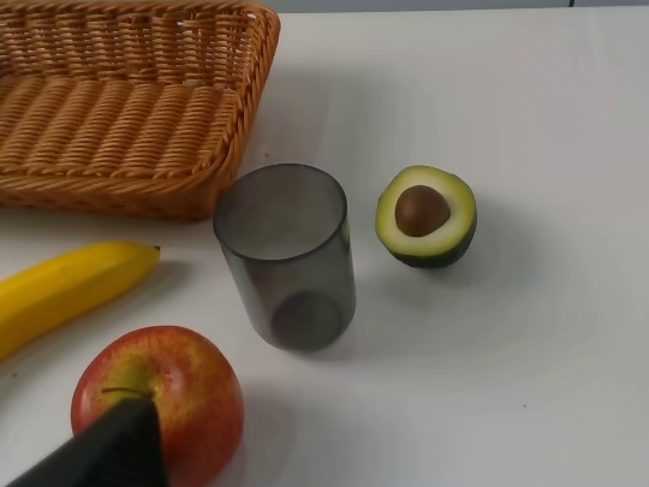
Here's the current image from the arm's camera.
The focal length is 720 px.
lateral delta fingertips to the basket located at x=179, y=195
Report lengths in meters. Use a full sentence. The side offset from the fingertips to the basket located at x=179, y=195 works out to 0.135 m left.
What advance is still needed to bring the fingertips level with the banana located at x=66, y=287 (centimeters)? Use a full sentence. Along the gripper's pointing direction, the banana located at x=66, y=287 lies ahead of the fingertips by 29.0 cm.
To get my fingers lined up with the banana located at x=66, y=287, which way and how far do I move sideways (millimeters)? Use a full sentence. The side offset from the fingertips to the banana located at x=66, y=287 works out to 191 mm left.
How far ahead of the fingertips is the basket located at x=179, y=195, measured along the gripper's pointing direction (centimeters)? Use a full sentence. For the fingertips to be even with the basket located at x=179, y=195, the arm must advance 34.6 cm.
